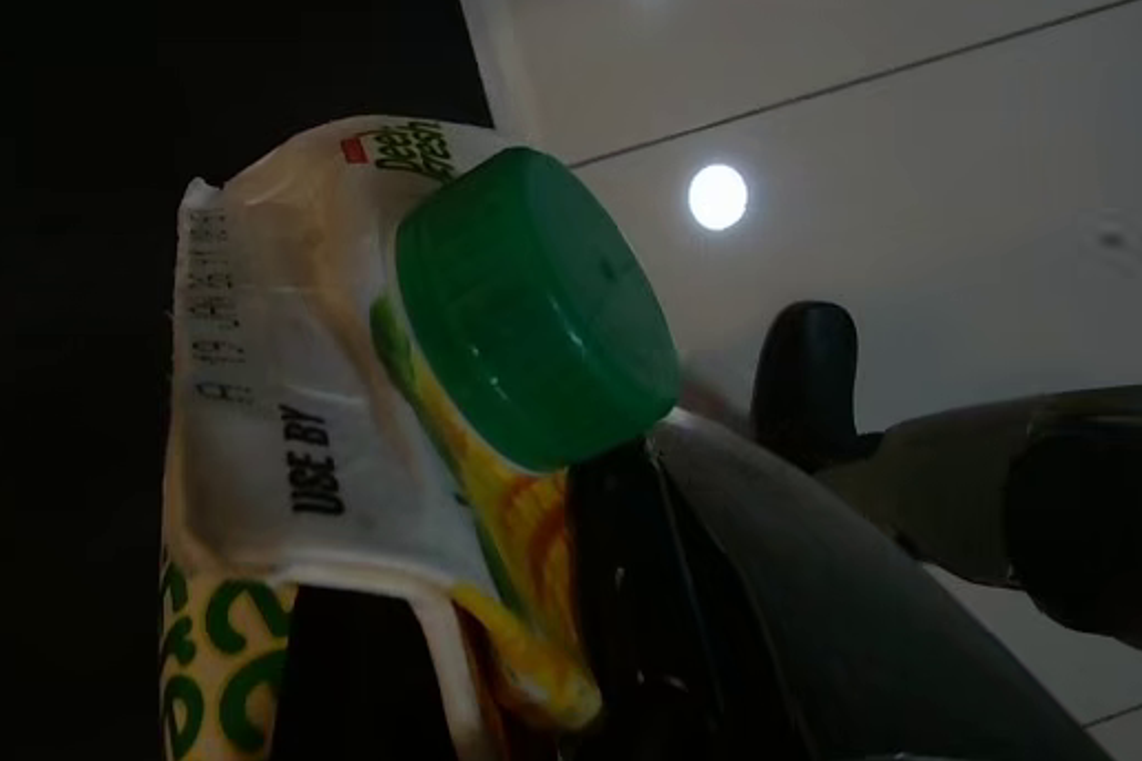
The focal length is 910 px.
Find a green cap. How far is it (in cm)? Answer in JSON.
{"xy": [536, 319], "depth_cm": 6.9}
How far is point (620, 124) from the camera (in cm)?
63.4
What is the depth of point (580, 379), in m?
0.07
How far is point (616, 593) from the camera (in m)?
0.07
